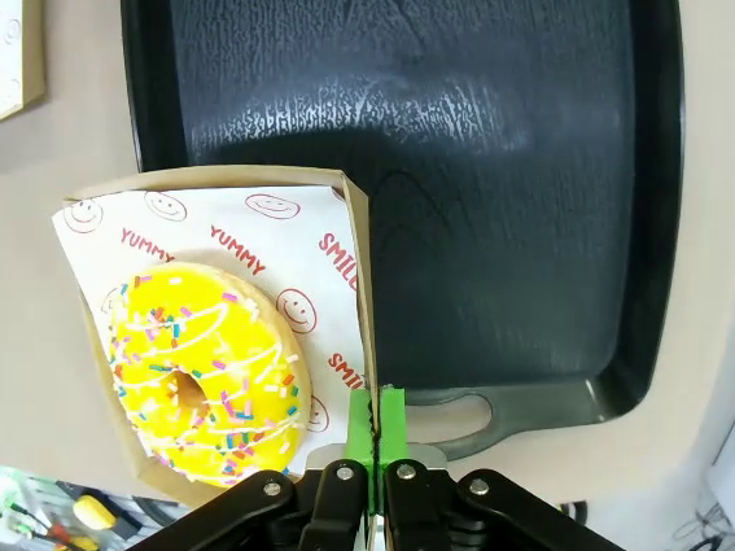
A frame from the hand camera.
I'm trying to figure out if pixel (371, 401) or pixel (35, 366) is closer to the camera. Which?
Pixel (371, 401) is nearer the lens.
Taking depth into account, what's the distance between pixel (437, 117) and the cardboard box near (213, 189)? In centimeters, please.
Close to 13.7 cm.
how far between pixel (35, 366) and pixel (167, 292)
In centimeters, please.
Approximately 28.8 cm.
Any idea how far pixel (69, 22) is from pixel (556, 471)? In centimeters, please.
Around 46.0 cm, point to point.
